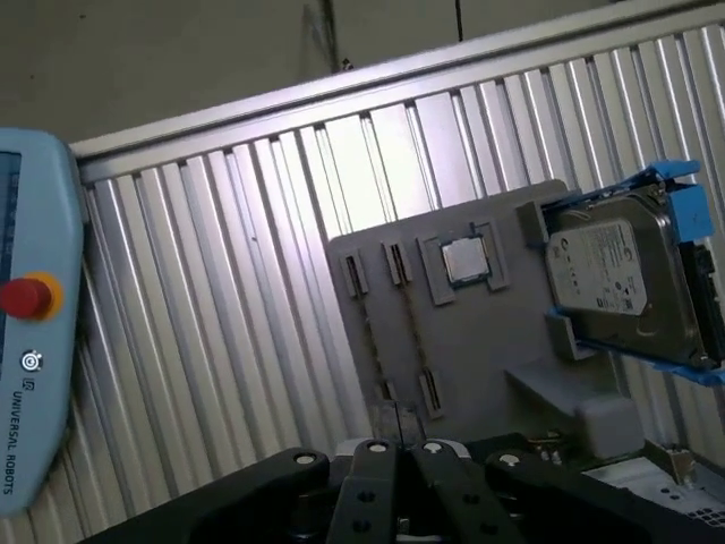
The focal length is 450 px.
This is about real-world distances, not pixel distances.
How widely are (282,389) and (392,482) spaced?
296mm

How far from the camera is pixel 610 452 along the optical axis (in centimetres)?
23.7

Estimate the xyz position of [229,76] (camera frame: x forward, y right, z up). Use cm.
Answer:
(114.5, -34.4, 51.5)

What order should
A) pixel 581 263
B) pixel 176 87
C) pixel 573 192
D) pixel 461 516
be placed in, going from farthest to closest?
pixel 176 87
pixel 573 192
pixel 581 263
pixel 461 516

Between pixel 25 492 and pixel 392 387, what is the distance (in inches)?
11.51

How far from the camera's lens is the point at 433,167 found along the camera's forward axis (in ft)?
1.233

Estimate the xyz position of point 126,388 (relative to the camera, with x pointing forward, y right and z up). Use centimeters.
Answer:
(37.3, -19.9, -9.3)

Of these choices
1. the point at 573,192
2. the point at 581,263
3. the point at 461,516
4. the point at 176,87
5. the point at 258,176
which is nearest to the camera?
the point at 461,516

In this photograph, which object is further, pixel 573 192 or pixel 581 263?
pixel 573 192

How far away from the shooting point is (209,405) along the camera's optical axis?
37.4cm

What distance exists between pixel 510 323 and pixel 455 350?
0.166ft

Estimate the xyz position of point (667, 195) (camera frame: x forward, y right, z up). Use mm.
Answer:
(220, 151, 40)

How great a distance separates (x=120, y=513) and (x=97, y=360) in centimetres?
13.1

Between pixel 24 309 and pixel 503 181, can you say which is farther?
pixel 503 181

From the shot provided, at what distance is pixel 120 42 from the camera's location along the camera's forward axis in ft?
3.795

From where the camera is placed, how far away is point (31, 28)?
45.75 inches

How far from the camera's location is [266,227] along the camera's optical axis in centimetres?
37.5

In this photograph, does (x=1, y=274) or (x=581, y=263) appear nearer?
(x=581, y=263)

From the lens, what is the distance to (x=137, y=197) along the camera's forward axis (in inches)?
14.68

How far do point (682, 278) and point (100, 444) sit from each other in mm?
435

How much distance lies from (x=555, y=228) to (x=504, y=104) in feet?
0.398

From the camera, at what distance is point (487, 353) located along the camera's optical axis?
0.372m

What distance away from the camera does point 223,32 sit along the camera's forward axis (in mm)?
1149
